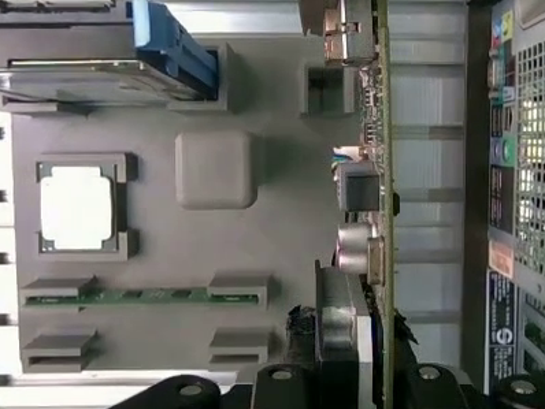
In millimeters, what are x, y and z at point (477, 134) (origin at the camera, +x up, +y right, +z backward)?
(42, 124, -314)

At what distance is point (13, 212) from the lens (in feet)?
1.17

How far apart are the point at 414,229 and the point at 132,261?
179 millimetres

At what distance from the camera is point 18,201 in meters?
0.35

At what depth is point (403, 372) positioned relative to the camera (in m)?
0.12

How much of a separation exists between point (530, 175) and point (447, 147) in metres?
0.08

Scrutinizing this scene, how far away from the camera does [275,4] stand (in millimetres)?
332

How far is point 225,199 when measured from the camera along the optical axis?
19.9 cm

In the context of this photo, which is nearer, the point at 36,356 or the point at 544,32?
the point at 544,32

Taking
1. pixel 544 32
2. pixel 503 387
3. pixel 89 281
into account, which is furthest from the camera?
pixel 89 281

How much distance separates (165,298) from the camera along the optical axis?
329mm

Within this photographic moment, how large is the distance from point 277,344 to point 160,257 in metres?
0.09

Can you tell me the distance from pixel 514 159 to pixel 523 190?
21 millimetres

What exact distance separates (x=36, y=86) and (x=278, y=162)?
144 millimetres

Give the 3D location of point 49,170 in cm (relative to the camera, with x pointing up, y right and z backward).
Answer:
(2.1, -13.2, -33.4)

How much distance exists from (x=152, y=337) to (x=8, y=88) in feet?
0.57

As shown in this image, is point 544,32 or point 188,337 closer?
point 544,32

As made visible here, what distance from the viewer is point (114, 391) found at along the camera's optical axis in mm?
366

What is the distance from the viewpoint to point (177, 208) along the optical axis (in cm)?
34.4

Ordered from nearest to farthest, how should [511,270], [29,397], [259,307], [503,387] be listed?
[503,387]
[511,270]
[259,307]
[29,397]

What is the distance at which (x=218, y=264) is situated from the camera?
0.35 m

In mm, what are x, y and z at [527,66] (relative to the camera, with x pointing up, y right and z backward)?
(70, 129, -257)

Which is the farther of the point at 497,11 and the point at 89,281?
the point at 89,281
